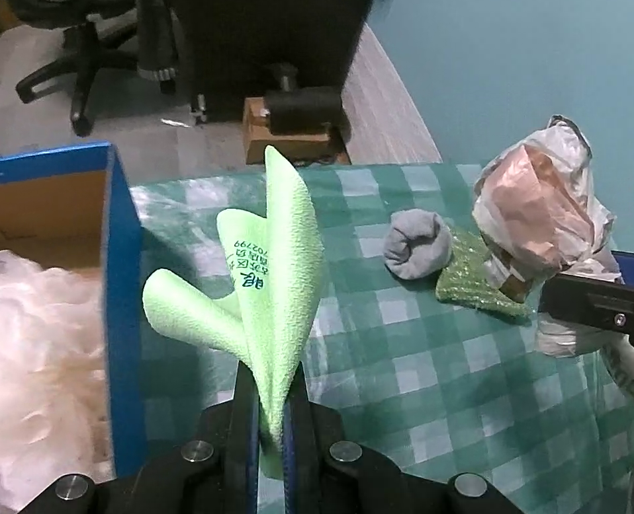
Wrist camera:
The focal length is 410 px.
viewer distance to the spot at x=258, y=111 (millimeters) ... 1153
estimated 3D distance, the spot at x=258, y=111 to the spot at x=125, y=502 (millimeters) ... 1201
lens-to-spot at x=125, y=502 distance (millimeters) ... 62
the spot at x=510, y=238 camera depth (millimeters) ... 153
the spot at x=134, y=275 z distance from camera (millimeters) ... 274
